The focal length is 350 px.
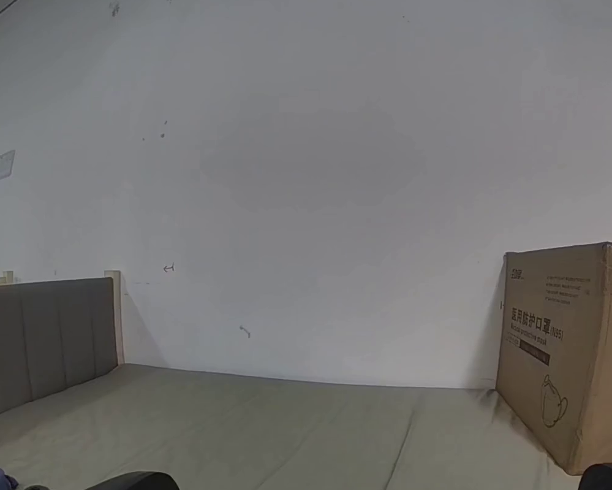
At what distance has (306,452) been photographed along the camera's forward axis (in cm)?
65.7

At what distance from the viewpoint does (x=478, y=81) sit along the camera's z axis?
44.51 inches

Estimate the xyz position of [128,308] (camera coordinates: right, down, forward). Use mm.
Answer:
(-760, 235, 1360)

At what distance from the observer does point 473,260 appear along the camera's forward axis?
1100mm

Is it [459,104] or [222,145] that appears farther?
[222,145]

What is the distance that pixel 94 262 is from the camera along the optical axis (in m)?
1.414

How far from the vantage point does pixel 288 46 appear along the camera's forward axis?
1297 mm

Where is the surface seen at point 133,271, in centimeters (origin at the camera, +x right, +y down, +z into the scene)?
(-72.1, 8.3, 136.4)

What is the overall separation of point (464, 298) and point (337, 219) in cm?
51.6

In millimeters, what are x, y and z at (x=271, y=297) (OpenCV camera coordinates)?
(-126, 181, 1234)

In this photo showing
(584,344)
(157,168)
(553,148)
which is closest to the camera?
(584,344)

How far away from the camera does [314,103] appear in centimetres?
125.2

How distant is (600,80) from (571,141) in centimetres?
37.5

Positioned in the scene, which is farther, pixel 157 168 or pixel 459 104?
pixel 157 168

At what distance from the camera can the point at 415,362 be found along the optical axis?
111.1cm

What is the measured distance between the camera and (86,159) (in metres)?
1.466

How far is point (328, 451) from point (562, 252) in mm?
715

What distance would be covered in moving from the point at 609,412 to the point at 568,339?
0.190m

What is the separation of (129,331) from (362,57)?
1.425 metres

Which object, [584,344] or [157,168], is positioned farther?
[157,168]

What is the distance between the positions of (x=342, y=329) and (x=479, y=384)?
21.15 inches

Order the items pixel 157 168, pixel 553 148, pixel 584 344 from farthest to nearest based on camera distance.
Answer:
pixel 157 168, pixel 553 148, pixel 584 344

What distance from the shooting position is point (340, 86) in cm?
123.8
